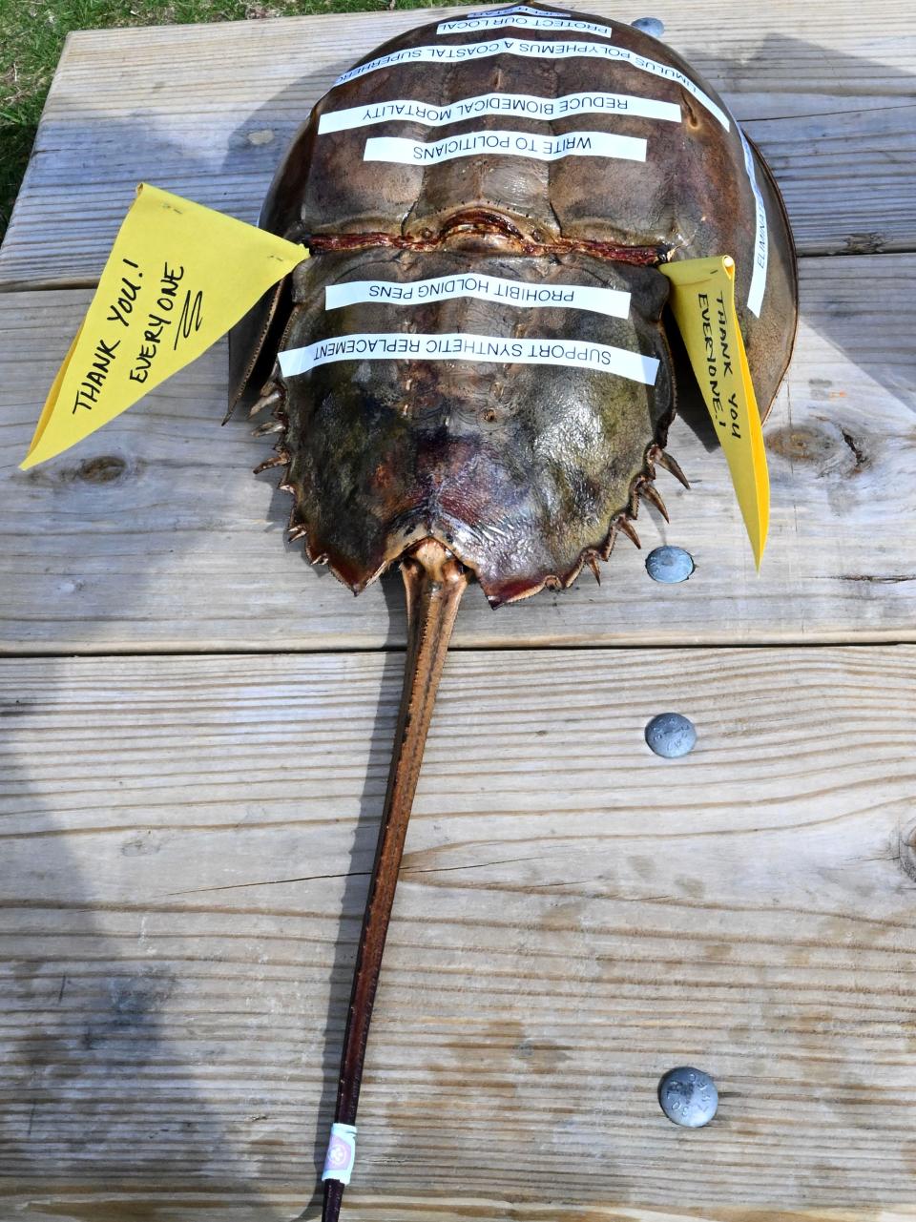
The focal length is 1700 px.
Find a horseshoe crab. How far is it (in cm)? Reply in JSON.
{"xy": [489, 338], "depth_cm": 61.5}
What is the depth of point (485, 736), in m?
0.631
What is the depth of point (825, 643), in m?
0.643
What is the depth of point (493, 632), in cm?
64.9
